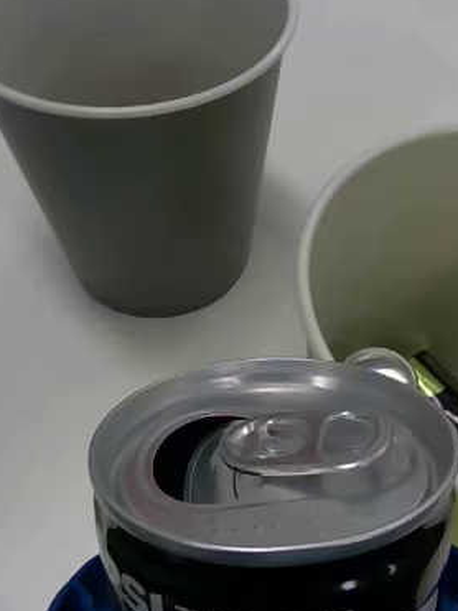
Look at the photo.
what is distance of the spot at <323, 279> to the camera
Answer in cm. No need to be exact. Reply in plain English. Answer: Its depth is about 35 centimeters.
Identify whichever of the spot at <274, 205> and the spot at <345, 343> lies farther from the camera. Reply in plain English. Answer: the spot at <274, 205>
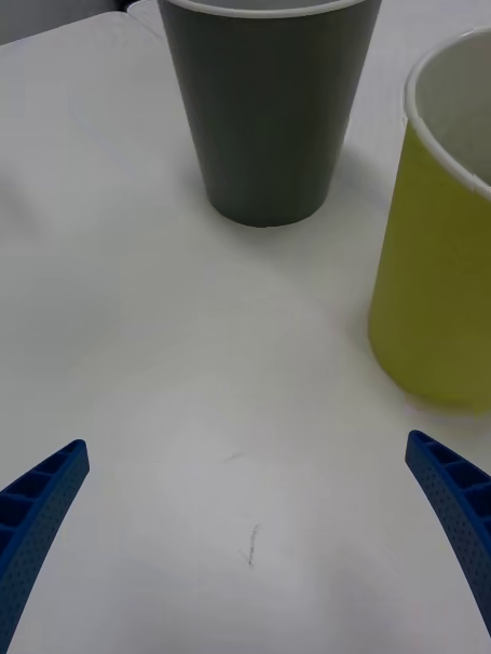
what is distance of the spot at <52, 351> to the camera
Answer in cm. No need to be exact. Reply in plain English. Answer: Its depth is about 41 centimeters.
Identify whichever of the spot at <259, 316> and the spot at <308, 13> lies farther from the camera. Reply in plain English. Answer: the spot at <259, 316>
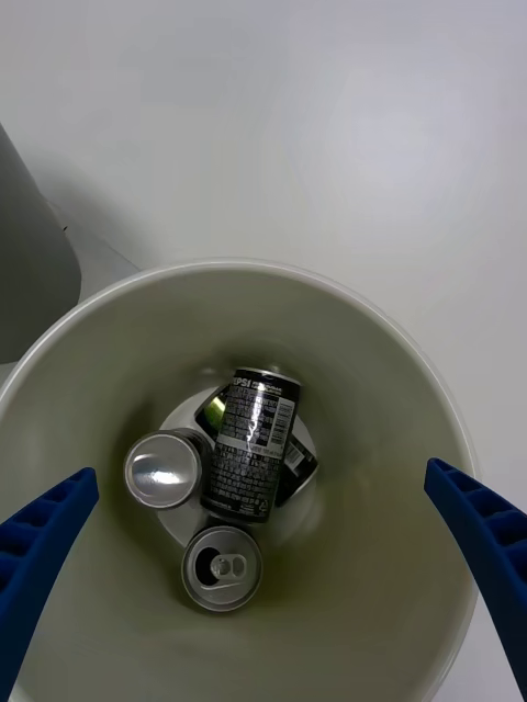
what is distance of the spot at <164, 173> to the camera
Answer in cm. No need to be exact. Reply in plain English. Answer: Its depth is about 45 centimeters.
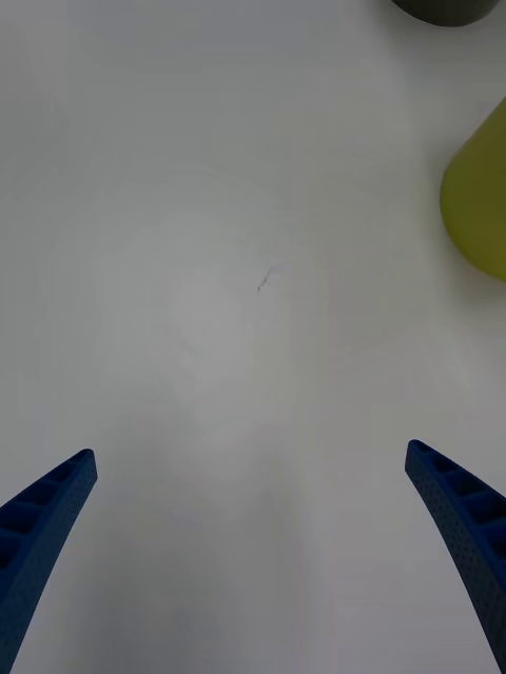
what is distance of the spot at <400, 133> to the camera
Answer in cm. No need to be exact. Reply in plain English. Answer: Its depth is about 40 centimeters.
